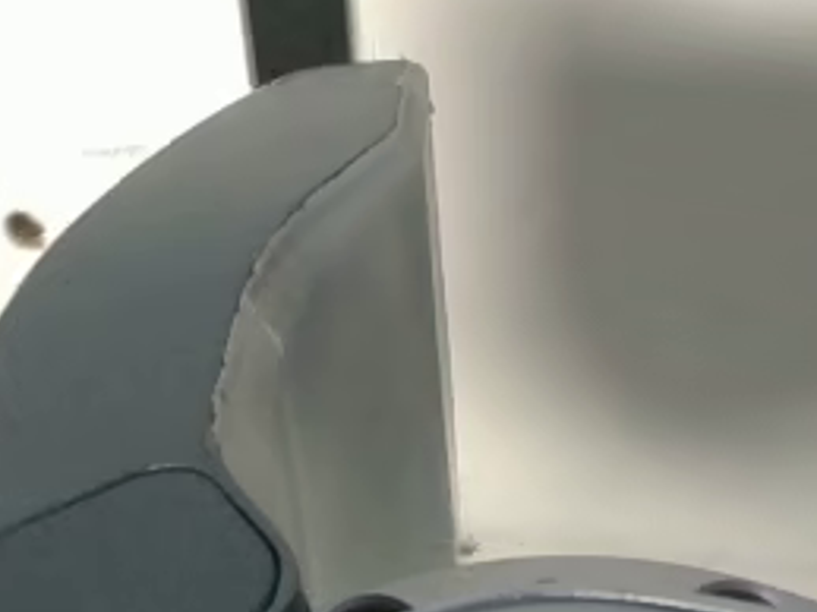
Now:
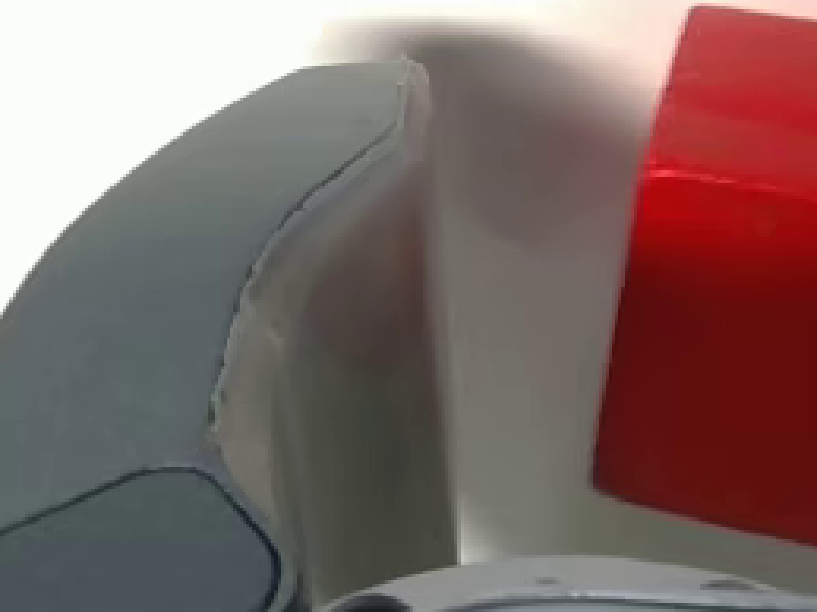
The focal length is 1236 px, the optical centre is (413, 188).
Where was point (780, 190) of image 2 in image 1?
out of view
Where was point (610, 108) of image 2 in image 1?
out of view
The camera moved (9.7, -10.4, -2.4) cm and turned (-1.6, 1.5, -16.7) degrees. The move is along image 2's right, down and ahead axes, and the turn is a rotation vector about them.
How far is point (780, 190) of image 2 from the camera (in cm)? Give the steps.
Same point in image 1: out of view, so can't triangulate
Depth by eye ≈ 10.6 cm
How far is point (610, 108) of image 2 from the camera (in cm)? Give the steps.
Same point in image 1: out of view, so can't triangulate
Depth by eye ≈ 14.9 cm
